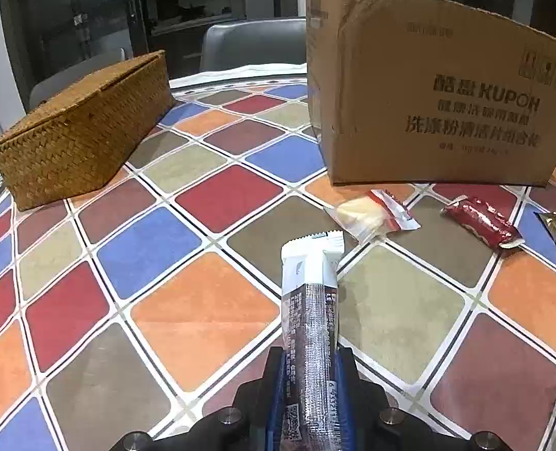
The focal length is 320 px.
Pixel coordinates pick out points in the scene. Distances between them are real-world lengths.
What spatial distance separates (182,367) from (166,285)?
0.06 meters

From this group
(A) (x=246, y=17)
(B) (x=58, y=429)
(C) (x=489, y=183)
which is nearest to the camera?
(B) (x=58, y=429)

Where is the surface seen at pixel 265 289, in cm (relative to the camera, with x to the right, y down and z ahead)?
(-0.7, 3.5, 17.2)

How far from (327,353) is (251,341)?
5.2 cm

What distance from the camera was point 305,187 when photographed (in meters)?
0.24

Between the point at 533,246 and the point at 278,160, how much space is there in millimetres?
224

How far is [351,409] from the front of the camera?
0.07 meters

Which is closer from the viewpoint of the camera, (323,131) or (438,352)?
(438,352)

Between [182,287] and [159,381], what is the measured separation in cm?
5.9

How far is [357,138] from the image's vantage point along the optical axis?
0.690 feet

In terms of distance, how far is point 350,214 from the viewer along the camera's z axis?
19.7 centimetres

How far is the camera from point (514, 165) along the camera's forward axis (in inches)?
8.65

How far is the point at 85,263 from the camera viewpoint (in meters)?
0.20

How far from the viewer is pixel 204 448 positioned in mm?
58

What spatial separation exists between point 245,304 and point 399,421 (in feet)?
0.37

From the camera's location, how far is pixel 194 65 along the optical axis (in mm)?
3008

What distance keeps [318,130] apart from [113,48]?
161.0 centimetres

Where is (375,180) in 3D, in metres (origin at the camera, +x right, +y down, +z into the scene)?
(0.075, -0.037, 0.236)

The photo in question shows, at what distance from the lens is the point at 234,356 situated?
142 mm

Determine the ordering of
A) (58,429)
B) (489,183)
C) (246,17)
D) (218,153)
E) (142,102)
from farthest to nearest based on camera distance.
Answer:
(246,17) > (142,102) > (218,153) > (489,183) > (58,429)

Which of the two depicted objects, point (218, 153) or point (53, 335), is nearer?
point (53, 335)

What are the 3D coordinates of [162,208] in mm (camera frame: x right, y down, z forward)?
(-92, -16, 242)

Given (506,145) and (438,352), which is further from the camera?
(506,145)
